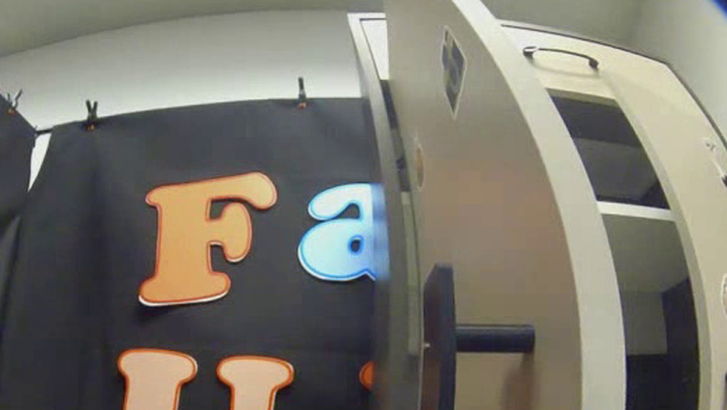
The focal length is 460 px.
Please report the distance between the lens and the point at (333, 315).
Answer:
Roughly 82.2 centimetres.
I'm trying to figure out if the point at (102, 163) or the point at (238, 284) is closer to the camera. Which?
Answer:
The point at (238, 284).
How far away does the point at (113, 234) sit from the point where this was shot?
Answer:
Roughly 87.8 centimetres.
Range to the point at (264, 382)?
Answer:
Roughly 72.5 centimetres.
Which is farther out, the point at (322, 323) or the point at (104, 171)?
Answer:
The point at (104, 171).
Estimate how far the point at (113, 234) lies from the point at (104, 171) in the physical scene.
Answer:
Roughly 22.1 centimetres.
